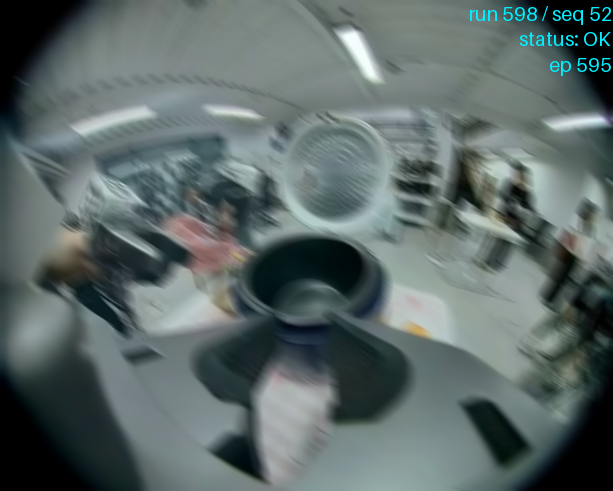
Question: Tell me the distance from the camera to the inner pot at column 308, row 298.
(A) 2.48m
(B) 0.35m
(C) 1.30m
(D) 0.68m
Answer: B

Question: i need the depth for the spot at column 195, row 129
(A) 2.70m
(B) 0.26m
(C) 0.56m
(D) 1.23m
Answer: A

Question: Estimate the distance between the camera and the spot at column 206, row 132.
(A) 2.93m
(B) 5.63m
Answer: A

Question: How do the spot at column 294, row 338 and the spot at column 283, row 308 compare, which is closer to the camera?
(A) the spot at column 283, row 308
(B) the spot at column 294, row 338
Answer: B

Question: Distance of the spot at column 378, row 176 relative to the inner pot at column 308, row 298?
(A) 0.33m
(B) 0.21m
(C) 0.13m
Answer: A

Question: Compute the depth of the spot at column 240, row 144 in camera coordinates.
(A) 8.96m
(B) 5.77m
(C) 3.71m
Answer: C

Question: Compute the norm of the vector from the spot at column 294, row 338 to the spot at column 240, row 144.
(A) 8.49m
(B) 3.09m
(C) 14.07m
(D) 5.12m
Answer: D

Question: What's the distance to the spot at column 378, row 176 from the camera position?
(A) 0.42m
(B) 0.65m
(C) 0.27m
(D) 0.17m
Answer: C

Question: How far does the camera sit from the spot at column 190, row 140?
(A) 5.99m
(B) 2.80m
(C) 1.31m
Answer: B

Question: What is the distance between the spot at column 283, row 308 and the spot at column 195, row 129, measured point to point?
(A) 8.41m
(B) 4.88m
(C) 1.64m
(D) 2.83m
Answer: B

